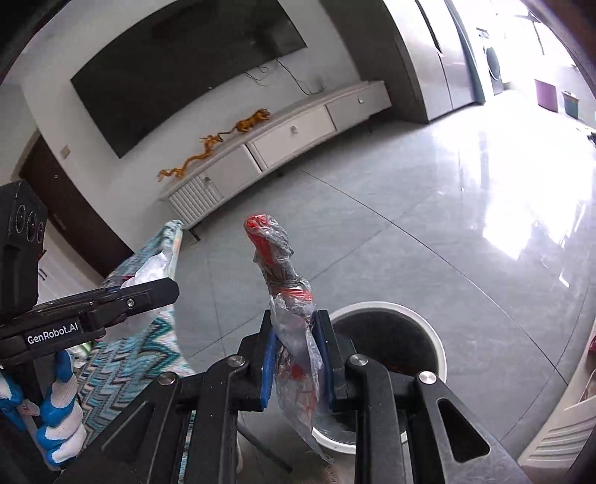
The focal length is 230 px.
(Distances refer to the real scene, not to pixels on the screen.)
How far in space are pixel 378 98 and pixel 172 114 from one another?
149.5 centimetres

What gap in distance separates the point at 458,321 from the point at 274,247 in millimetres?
615

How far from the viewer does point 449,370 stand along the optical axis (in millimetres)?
419

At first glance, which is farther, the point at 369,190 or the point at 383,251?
the point at 369,190

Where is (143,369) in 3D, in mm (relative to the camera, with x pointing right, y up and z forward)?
(-166, -121, 191)

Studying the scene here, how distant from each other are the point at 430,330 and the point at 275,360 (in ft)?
0.990

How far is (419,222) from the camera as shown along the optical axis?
2.539 feet

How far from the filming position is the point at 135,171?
1269 millimetres

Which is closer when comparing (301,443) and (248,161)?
(301,443)

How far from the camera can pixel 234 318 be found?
2.845 feet

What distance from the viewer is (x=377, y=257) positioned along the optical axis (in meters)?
0.761

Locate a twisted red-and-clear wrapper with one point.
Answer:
(278, 261)

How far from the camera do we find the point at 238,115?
137.6 centimetres

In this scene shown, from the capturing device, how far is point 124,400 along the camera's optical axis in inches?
6.78

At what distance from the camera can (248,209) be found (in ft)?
4.680

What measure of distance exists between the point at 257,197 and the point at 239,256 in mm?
545

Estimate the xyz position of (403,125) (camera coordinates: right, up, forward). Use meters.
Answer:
(0.843, 1.026, 1.397)
